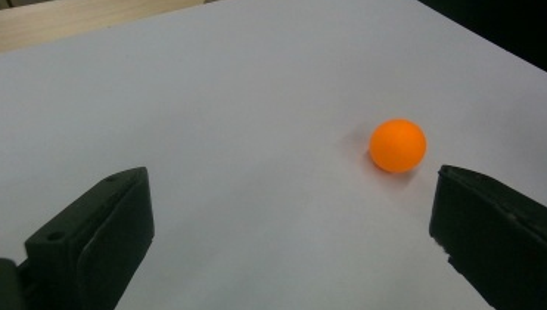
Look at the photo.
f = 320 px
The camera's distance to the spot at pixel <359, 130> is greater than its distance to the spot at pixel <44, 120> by 5.9 cm.
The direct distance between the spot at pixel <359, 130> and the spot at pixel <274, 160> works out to 8.5 cm.
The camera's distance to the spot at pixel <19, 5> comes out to 116.6 cm.
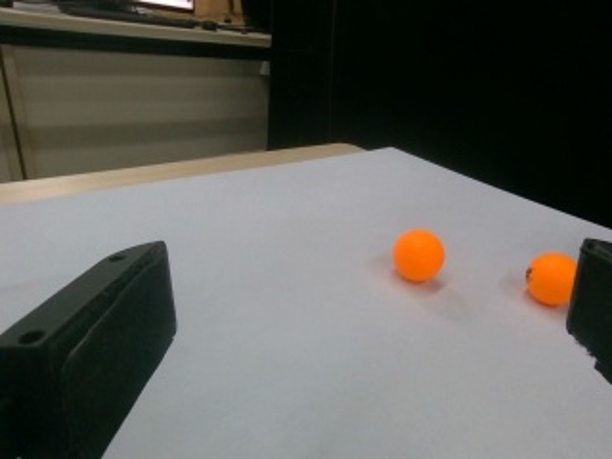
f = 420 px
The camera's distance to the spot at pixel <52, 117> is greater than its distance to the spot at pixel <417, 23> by 26.6 cm.
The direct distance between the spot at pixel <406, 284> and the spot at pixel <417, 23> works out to 96.1 cm.
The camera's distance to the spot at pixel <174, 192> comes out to 41.9 cm.
